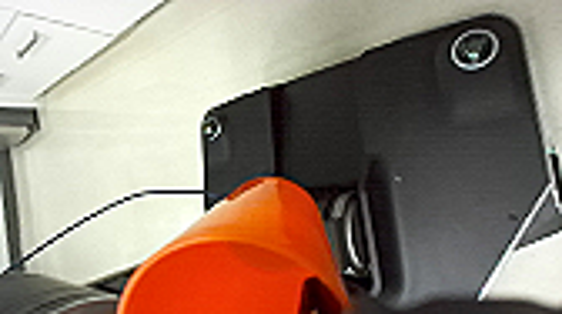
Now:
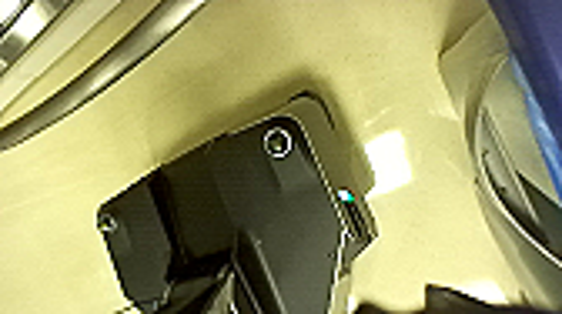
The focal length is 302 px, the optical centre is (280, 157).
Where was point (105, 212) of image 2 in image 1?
[213, 115]
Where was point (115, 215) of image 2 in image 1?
[222, 121]
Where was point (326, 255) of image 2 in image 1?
[507, 215]
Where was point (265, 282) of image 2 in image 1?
[392, 231]
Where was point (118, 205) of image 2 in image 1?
[228, 112]
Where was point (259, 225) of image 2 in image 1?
[403, 158]
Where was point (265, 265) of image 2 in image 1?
[398, 211]
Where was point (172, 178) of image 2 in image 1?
[294, 97]
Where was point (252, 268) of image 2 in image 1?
[380, 209]
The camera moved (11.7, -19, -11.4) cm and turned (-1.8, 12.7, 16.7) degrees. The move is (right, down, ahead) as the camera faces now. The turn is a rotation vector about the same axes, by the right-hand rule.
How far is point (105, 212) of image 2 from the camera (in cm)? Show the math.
In image 1: (213, 115)
Lens distortion: small
Without the rotation = (213, 115) rotated by (1.8, -12.7, -16.7) degrees = (126, 135)
Shift in y = 135 - 212 = -77 px
Pixels from centre = 135 - 157 = -22 px
Depth = (focal length * move down - pixels from centre * move ahead) / shift = (302 * (-19) - (-22) * (-11.4)) / (-77) = (-5738 - 250.8) / (-77) = -5988.8 / (-77) = 77.8 cm
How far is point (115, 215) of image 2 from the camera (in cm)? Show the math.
In image 1: (222, 121)
Lens distortion: small
Without the rotation = (222, 121) rotated by (1.8, -12.7, -16.7) degrees = (139, 138)
Shift in y = 138 - 215 = -77 px
Pixels from centre = 138 - 157 = -19 px
Depth = (focal length * move down - pixels from centre * move ahead) / shift = (302 * (-19) - (-19) * (-11.4)) / (-77) = (-5738 - 216.6) / (-77) = -5954.6 / (-77) = 77.3 cm
